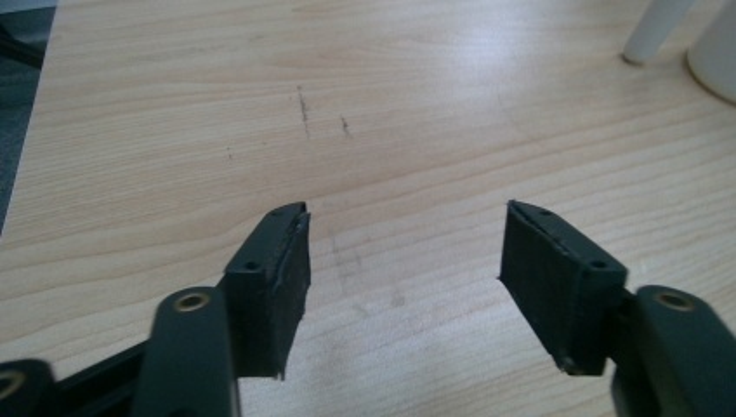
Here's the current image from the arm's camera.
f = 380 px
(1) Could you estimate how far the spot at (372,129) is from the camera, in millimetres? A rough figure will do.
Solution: 208
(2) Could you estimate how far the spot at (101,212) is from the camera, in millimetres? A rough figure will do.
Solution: 178
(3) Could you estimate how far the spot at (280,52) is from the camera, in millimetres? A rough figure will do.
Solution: 241
